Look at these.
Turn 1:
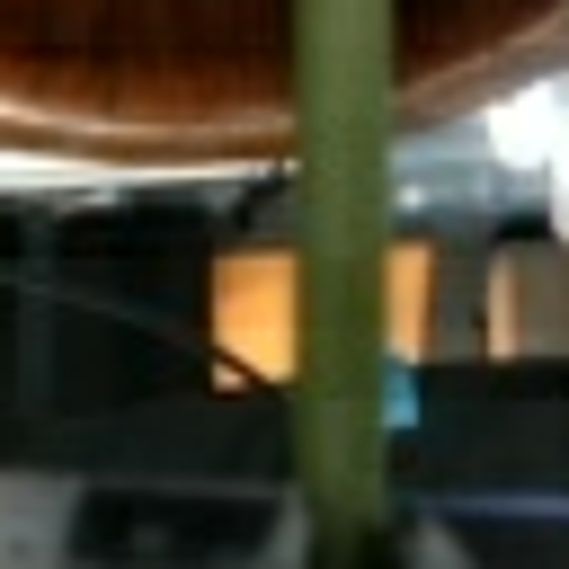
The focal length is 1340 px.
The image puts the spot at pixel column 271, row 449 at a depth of 1.183 m.
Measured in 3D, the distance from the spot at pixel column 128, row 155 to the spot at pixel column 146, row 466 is 1.086 m.
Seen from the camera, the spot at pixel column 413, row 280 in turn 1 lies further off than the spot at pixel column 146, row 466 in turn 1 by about 1.221 m.
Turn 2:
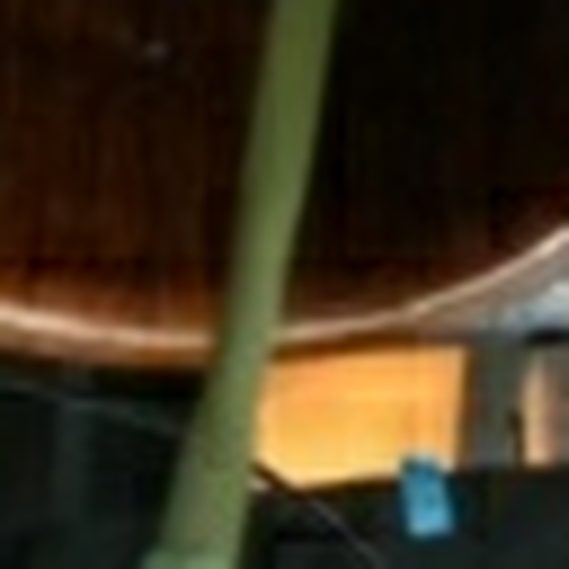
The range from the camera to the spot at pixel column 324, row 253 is 0.136 m.
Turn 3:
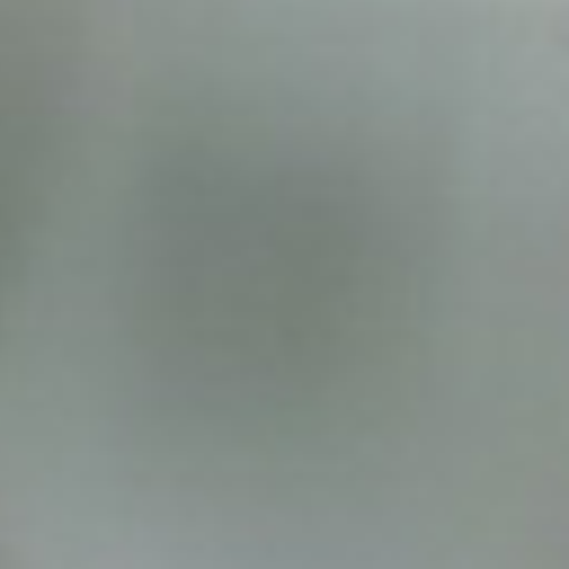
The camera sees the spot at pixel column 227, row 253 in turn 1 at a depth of 2.393 m.
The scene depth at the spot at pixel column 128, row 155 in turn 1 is 0.121 m.
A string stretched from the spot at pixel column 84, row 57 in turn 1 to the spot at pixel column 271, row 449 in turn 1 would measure 1.077 m.
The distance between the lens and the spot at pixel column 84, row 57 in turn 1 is 0.119 m.
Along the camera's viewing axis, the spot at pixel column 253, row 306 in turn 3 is 0.270 m out.
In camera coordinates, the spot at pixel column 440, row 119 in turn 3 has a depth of 0.260 m.
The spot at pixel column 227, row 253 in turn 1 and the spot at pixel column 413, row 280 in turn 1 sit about 0.336 m from each other.
